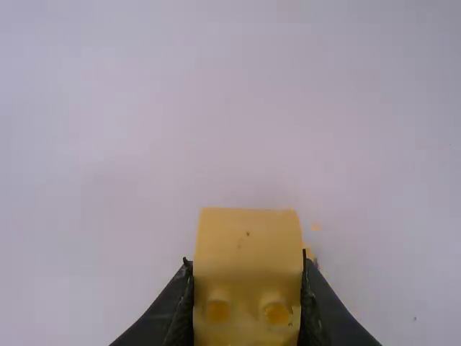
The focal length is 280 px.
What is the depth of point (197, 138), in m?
0.22
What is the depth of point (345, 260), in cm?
19.7
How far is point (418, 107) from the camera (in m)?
0.20
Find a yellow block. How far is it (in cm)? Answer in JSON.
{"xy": [248, 250], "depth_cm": 8.1}
